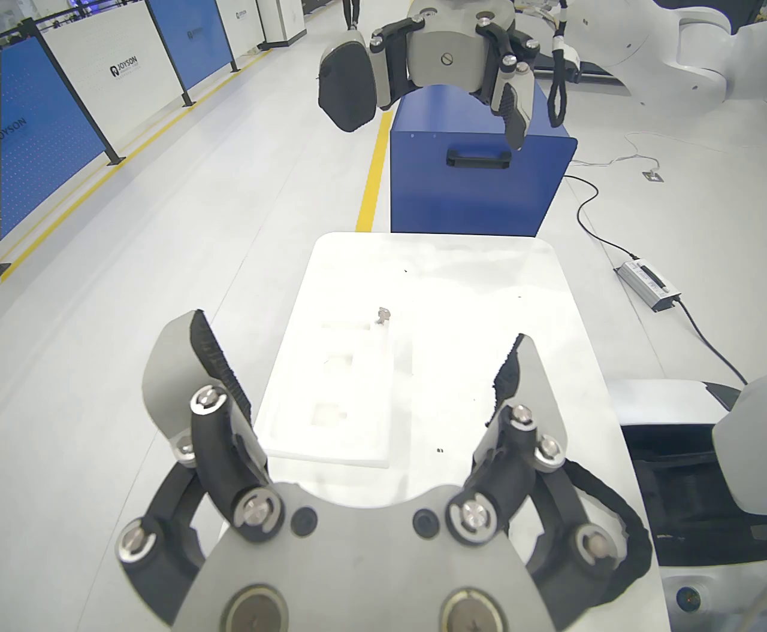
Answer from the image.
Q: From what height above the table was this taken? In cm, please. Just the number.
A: 47.5
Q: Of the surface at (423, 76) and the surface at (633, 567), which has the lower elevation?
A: surface at (633, 567)
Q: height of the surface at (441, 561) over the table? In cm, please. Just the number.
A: 41.0
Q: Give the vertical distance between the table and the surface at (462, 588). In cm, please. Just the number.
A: 41.1
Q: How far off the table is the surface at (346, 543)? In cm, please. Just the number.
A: 41.1
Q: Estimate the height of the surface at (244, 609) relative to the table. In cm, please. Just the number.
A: 41.3
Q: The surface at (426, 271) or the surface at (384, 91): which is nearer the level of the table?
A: surface at (426, 271)
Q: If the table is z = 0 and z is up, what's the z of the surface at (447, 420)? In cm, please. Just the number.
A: 0.0
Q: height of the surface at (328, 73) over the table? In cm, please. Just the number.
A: 42.7
